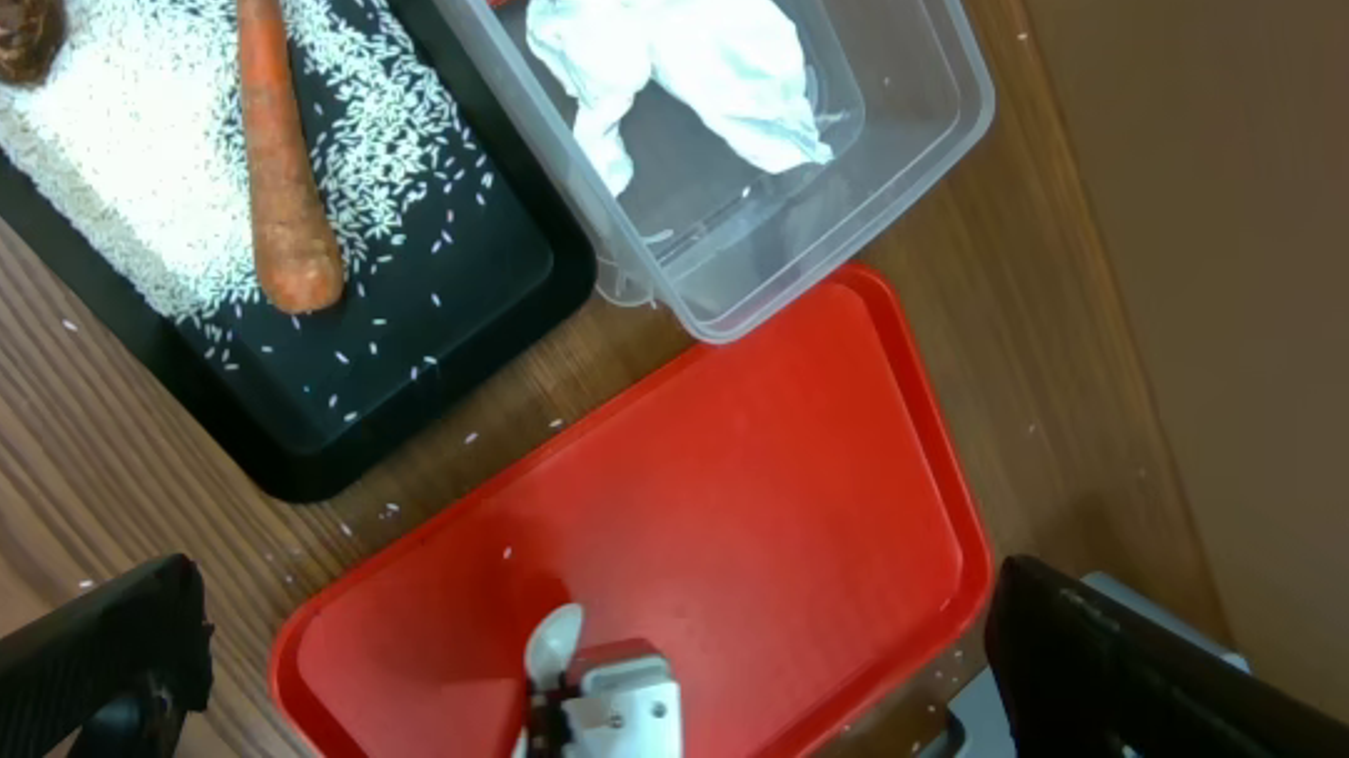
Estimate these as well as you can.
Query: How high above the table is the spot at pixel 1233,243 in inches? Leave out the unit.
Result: 3.5
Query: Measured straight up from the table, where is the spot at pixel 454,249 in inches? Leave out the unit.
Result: 0.0
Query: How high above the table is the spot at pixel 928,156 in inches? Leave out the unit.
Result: 4.0
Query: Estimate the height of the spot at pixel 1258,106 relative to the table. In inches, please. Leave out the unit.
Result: 4.6
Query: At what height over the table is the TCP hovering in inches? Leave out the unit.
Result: 12.7
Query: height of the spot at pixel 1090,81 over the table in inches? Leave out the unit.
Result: 1.0
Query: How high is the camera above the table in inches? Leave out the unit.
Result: 15.9
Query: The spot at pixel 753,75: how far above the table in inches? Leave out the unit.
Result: 1.9
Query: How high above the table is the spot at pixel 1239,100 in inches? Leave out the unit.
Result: 4.3
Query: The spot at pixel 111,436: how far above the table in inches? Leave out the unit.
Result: 0.0
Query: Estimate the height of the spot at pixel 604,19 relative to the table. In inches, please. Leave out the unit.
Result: 1.4
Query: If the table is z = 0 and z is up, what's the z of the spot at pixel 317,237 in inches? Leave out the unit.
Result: 1.4
